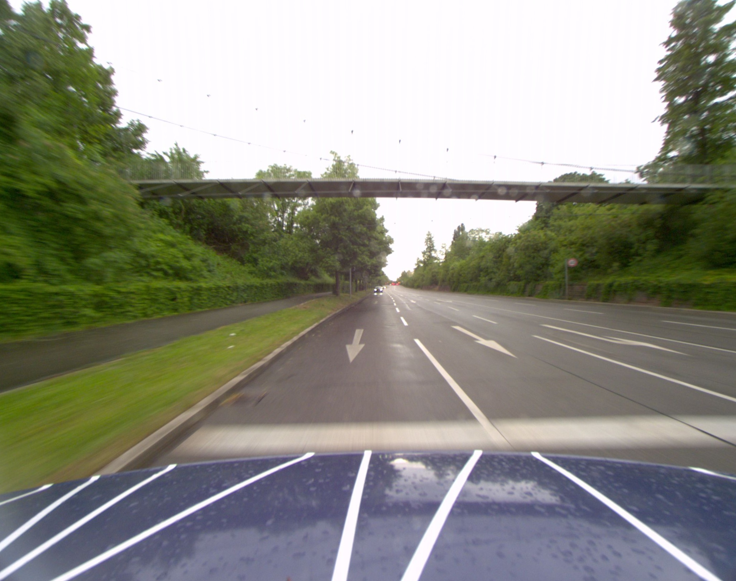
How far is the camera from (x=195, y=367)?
639 cm

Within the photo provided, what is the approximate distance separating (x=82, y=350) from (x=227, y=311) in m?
8.07

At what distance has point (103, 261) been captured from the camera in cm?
1032

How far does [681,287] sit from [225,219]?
29.9 meters

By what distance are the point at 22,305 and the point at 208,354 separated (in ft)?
15.6

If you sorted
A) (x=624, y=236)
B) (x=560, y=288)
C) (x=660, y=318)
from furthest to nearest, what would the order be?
(x=560, y=288) → (x=624, y=236) → (x=660, y=318)

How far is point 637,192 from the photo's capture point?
17.5 m

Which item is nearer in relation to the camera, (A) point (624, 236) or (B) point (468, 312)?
(B) point (468, 312)

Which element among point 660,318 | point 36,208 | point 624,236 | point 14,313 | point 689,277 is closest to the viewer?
point 14,313

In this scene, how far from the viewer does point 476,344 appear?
29.6ft

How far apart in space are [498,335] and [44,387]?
1042 centimetres

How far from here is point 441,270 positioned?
2818 inches

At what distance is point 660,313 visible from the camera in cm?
1566

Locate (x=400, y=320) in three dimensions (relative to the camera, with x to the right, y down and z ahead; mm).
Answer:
(1494, 1397, 15120)

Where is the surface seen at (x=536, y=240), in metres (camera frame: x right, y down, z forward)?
(14.89, -4.46, 28.86)

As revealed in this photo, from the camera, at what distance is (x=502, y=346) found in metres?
8.63

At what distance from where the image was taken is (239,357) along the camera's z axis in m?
7.28

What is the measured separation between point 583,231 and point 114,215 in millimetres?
30988

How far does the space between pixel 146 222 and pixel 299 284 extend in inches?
718

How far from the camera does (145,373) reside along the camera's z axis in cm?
582

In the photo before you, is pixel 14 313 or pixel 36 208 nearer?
pixel 14 313

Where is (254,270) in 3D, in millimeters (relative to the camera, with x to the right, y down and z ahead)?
(-9035, -1586, 25816)

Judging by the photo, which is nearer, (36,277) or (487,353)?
(487,353)
